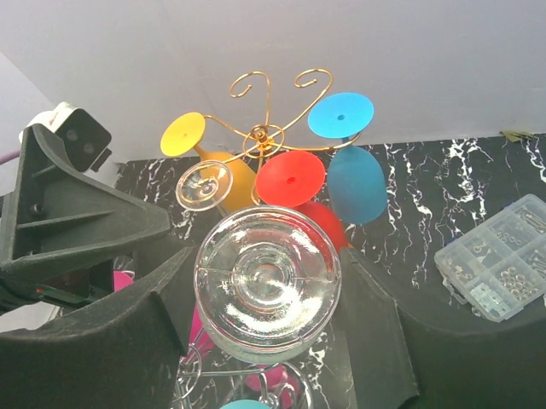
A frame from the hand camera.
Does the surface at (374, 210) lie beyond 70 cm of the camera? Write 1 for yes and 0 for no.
0
